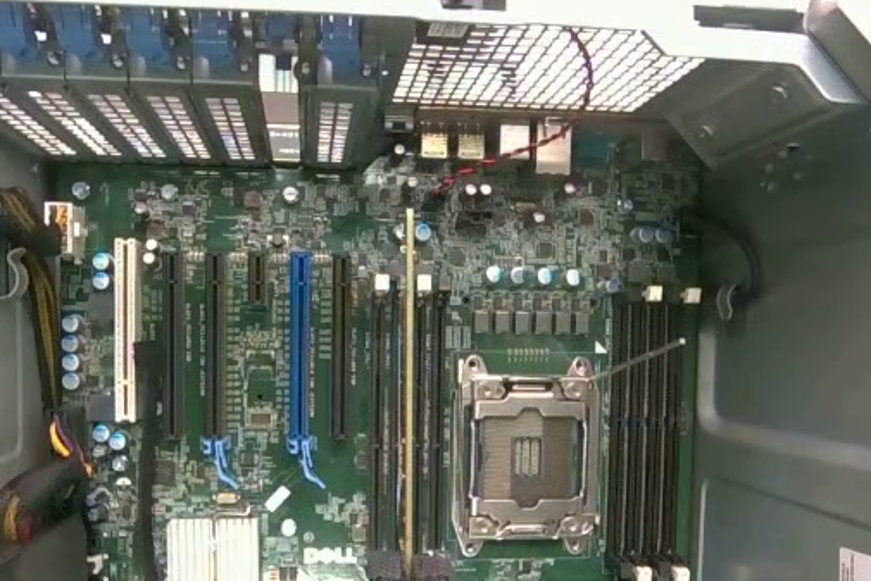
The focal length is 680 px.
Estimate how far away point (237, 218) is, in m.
0.333
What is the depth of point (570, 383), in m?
0.345
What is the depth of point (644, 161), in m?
0.327
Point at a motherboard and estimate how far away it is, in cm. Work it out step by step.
Location: (532, 321)
Endpoints: (88, 424), (693, 371)
Span in pixels = √((693 − 88)² + (424 − 371)²) = 607 px
Actual span ≈ 30.9 cm
Distance = focal length × actual span / span in pixels = 680 × 30.9 / 607 = 34.6 cm
